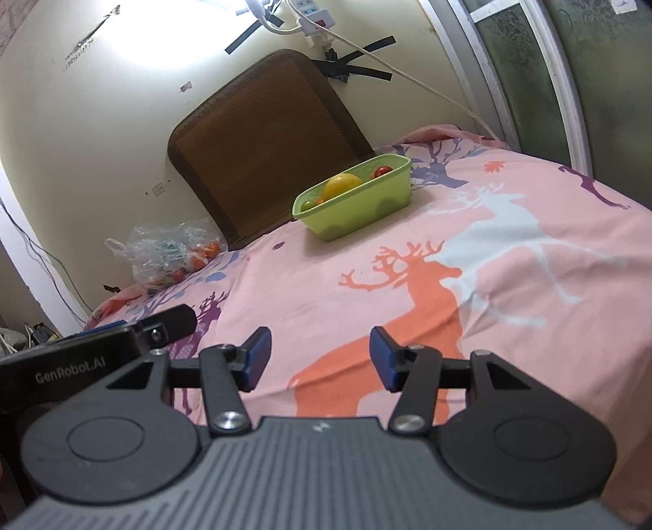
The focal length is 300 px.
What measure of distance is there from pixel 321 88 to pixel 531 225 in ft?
1.684

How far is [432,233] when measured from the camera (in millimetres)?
295

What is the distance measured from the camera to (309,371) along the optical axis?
8.89 inches

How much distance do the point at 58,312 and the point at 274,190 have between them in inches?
34.05

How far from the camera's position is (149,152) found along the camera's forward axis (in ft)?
2.101

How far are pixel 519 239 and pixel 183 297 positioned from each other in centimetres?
53.7

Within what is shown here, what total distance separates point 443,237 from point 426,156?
0.358 meters

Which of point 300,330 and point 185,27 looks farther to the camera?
point 185,27

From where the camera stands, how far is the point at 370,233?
1.214 feet

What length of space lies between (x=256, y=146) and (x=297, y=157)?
9.4cm

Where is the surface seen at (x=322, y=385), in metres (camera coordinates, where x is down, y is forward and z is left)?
(0.091, 0.209, -0.003)

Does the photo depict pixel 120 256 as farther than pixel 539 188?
Yes

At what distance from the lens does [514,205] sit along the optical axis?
10.17 inches

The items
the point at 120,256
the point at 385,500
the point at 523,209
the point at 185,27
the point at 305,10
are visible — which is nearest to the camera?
the point at 385,500

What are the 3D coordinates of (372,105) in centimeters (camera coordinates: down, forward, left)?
(-33.9, 59.7, -11.9)

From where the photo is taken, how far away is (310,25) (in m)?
0.460

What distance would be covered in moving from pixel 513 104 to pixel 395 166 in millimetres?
343

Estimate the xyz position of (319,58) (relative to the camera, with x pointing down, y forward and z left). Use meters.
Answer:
(-0.435, 0.549, -0.003)

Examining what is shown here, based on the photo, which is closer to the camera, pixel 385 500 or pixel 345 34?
pixel 385 500

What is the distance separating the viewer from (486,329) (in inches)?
6.96

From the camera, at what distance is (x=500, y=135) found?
567mm

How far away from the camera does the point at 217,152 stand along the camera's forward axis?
0.631 m

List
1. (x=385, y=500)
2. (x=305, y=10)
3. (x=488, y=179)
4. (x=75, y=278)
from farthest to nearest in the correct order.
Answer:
1. (x=75, y=278)
2. (x=305, y=10)
3. (x=488, y=179)
4. (x=385, y=500)
